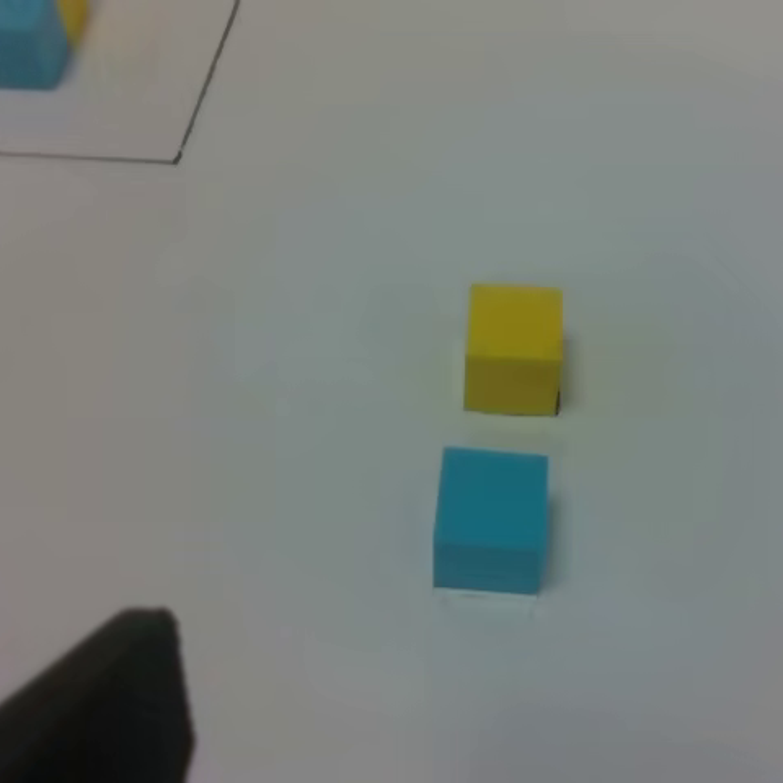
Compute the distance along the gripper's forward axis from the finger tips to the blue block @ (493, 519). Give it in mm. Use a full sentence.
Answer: Measured along the approach axis, the fingertips are short of the blue block @ (493, 519) by 222 mm.
